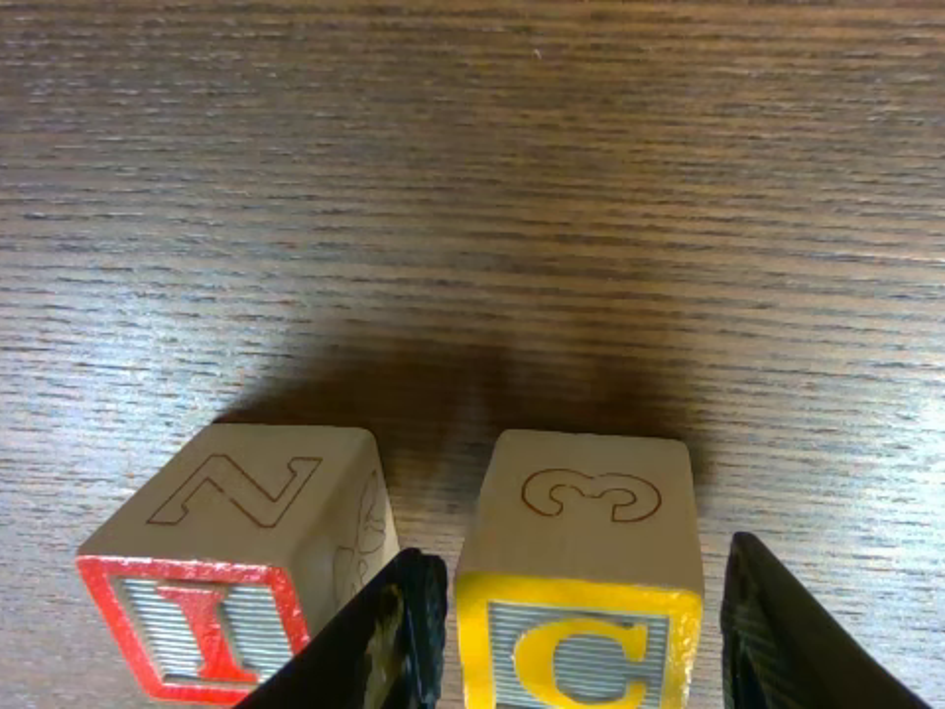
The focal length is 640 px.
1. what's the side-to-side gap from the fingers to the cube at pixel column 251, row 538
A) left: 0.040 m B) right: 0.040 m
A) left: 0.040 m
